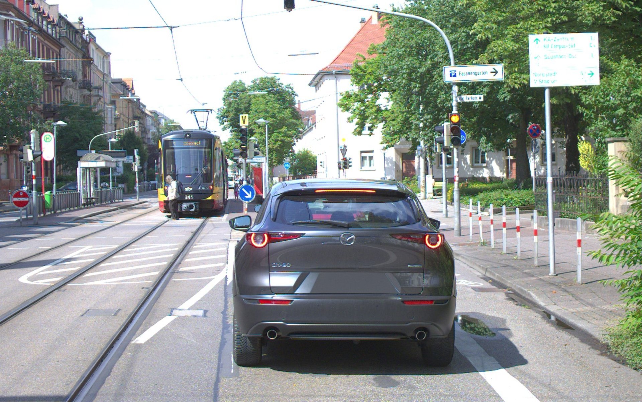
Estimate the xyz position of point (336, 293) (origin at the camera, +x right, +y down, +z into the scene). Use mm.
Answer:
(132, 734, 8773)

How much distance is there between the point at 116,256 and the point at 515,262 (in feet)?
26.4

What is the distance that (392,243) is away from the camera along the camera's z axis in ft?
28.5

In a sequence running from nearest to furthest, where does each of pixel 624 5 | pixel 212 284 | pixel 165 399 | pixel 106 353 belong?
1. pixel 165 399
2. pixel 106 353
3. pixel 212 284
4. pixel 624 5

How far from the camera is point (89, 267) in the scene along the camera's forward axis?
1975 centimetres

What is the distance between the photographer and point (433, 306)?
8679 mm

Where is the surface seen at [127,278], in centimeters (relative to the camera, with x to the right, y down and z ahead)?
(-292, 123, 1744)

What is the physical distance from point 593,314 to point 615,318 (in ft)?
2.02

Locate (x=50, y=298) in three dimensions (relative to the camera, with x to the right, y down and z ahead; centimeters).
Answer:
(-349, 130, 1488)

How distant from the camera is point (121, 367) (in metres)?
9.32

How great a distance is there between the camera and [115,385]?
8493 millimetres

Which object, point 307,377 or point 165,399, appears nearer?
point 165,399

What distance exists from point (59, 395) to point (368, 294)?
2439 millimetres

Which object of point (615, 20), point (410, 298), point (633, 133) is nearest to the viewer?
point (410, 298)

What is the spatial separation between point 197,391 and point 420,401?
1601mm

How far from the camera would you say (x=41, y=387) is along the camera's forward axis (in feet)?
27.6

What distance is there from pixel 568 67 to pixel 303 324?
364 inches

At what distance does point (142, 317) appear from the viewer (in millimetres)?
12765

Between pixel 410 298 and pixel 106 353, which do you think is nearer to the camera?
pixel 410 298

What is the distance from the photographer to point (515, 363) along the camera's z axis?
992 centimetres

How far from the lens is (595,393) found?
848 cm

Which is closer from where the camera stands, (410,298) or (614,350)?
(410,298)

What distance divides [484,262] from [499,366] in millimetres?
10727
